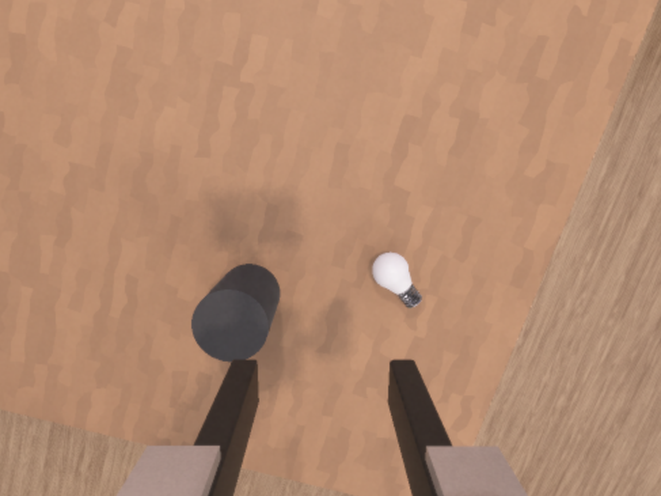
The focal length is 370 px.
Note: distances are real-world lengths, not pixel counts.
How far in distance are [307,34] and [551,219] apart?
10.18 inches

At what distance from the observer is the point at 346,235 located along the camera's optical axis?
32.2 cm

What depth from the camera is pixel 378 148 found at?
1.011 ft

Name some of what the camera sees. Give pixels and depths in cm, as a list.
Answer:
- bulb [397, 277]: 30.0 cm
- cylinder [236, 313]: 25.6 cm

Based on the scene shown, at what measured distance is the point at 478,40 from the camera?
0.293 meters

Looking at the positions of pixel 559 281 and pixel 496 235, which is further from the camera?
pixel 559 281

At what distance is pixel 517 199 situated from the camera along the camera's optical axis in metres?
0.319

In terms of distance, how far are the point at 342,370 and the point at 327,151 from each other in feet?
0.659

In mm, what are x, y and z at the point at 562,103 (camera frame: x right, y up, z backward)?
(192, 119, -305)

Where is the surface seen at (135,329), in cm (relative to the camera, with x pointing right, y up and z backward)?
(-17.9, -7.5, -33.5)

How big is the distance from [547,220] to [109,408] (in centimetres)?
44.0

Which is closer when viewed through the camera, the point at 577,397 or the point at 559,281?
the point at 559,281

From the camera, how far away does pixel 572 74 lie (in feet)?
0.984

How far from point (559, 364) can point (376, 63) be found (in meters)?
1.273

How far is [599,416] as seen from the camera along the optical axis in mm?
1251

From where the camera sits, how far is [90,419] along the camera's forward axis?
1.156 feet

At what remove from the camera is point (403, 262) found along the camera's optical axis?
0.996ft

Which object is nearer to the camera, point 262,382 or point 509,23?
point 509,23
